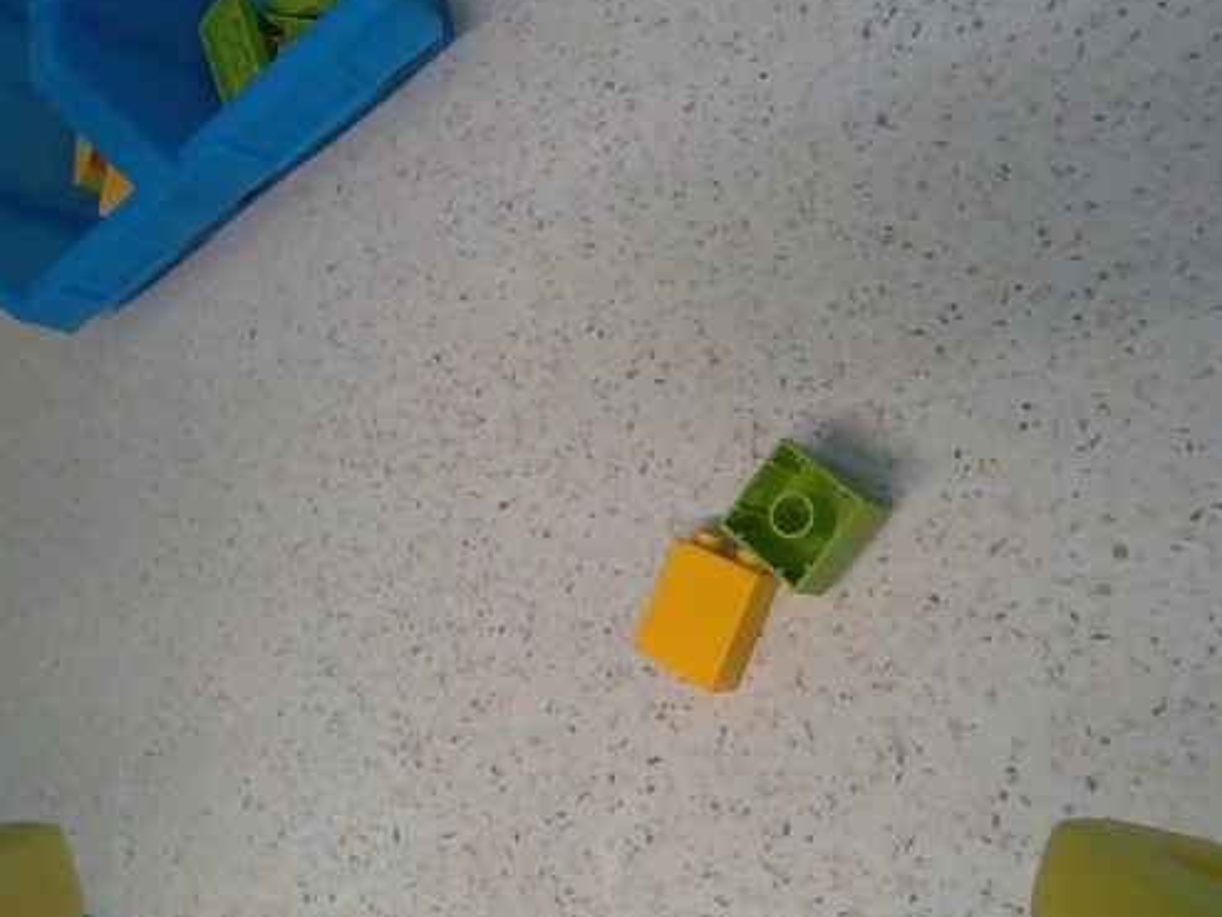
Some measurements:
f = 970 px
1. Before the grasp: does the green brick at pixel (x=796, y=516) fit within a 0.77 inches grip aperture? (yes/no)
no
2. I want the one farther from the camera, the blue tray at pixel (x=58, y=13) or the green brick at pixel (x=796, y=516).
the blue tray
